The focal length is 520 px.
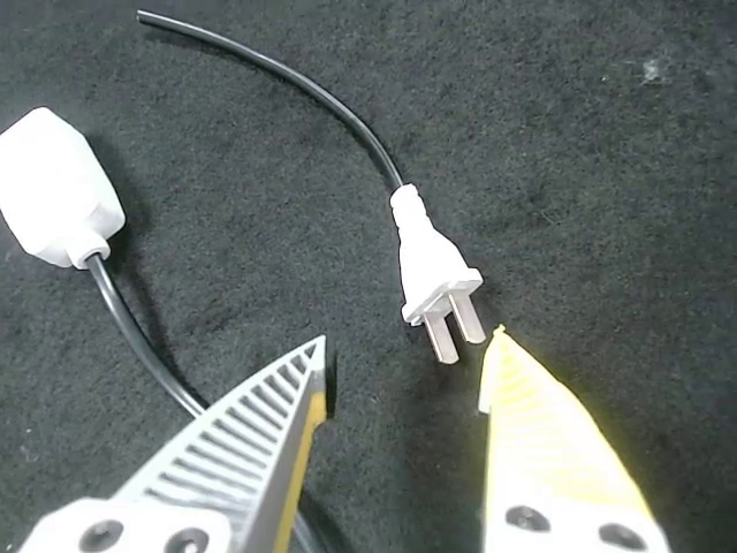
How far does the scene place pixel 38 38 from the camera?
21.5 centimetres

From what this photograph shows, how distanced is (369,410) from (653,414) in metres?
0.075

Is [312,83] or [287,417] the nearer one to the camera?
[287,417]

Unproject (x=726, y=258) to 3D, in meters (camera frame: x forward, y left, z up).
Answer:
(0.144, -0.101, 0.003)

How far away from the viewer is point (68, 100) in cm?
20.3

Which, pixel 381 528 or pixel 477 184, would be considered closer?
pixel 381 528

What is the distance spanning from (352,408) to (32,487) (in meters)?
0.104

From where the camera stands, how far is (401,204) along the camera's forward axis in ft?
0.511

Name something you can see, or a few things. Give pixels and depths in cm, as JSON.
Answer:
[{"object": "two-prong plug", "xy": [437, 271], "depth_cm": 14.0}, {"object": "white socket housing", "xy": [52, 190], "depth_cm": 16.6}, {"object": "black worktop", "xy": [599, 138], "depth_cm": 15.9}]

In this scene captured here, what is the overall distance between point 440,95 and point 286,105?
0.053 meters

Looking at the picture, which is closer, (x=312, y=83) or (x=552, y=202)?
(x=552, y=202)

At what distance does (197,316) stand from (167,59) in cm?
10.2

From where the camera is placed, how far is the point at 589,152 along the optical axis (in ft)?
0.521

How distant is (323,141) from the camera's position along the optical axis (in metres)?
0.177

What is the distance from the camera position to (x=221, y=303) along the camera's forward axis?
0.168 meters

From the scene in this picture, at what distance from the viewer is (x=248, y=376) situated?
160mm

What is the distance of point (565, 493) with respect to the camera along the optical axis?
8.0cm

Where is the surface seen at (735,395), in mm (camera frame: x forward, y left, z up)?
(135, -97, -32)
